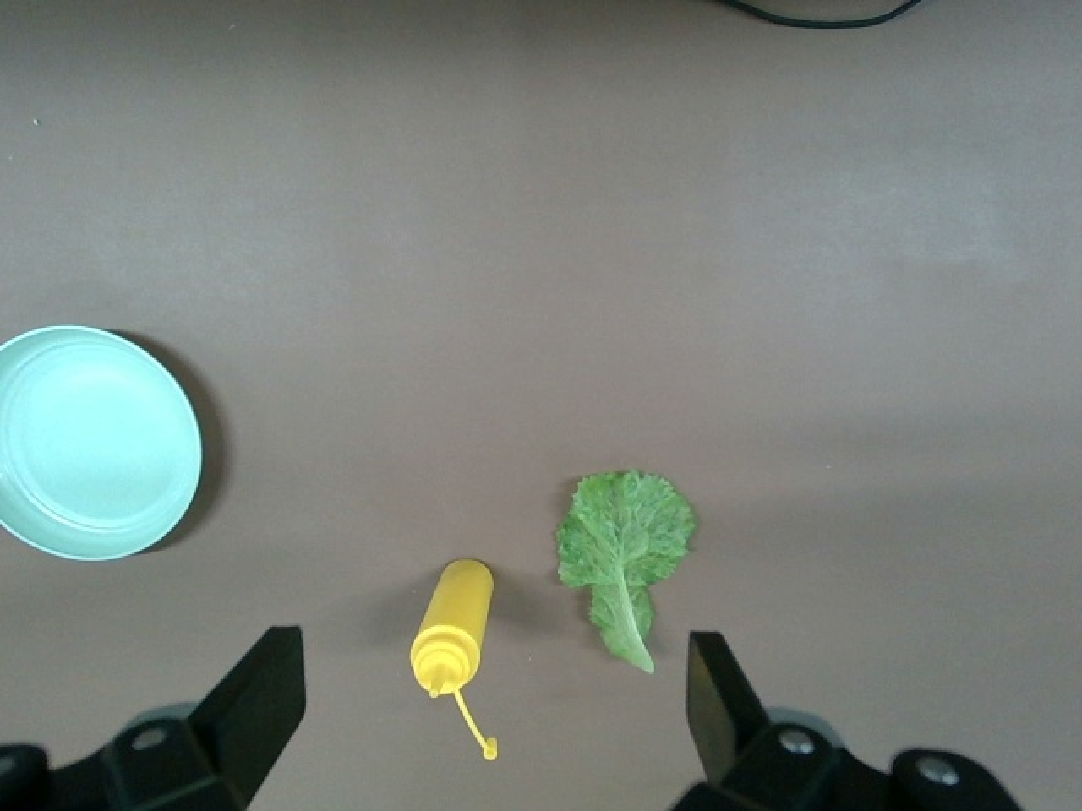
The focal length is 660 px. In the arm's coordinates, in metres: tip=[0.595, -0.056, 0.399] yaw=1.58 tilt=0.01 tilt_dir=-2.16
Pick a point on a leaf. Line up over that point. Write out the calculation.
Leaf: at (626, 531)
Going straight down, the gripper lands at: (530, 426)
Offset right in the picture ≈ 0.079 m
Offset up in the picture ≈ -0.089 m
Picture right, in the arm's axes = (cos(yaw), sin(yaw)) = (cos(1.58), sin(1.58)) = (-0.009, 1.000)
Picture up, in the arm's axes = (-sin(yaw), cos(yaw)) = (-1.000, -0.009)
Move = offset right · picture right + offset up · picture up = 0.079 · (-0.009, 1.000) + (-0.089) · (-1.000, -0.009) = (0.088, 0.080) m
Goal = tip + move = (0.595, -0.056) + (0.088, 0.080) = (0.683, 0.024) m
Length of the move = √(0.088² + 0.080²) = 0.119 m
Lined up already (within 0.02 m)? 0.119 ≥ 0.02, so no
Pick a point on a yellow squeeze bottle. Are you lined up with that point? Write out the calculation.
Yellow squeeze bottle: at (445, 654)
Going straight down, the gripper lands at: (530, 426)
Offset right in the picture ≈ -0.056 m
Offset up in the picture ≈ -0.130 m
Picture right, in the arm's axes = (cos(yaw), sin(yaw)) = (cos(1.58), sin(1.58)) = (-0.009, 1.000)
Picture up, in the arm's axes = (-sin(yaw), cos(yaw)) = (-1.000, -0.009)
Move = offset right · picture right + offset up · picture up = -0.056 · (-0.009, 1.000) + (-0.130) · (-1.000, -0.009) = (0.131, -0.055) m
Goal = tip + move = (0.595, -0.056) + (0.131, -0.055) = (0.726, -0.111) m
Length of the move = √(0.131² + (-0.055)²) = 0.142 m
Lined up (within 0.02 m)? 0.142 ≥ 0.02, so no
